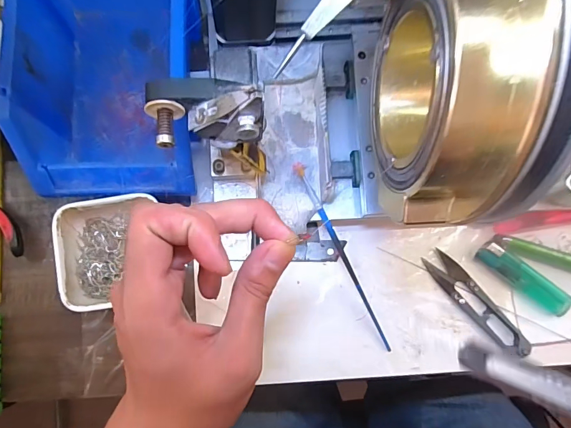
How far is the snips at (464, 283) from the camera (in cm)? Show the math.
Edge pixels: (435, 250), (528, 356)
Physical span: about 11.3 cm
Apparent span = sqrt((528 - 435)^2 + (356 - 250)^2) = 141 px
Focal length: about 380 px
Distance from the camera = focal length * physical span / apparent span = 380 * 11.3 / 141 = 30.5 cm
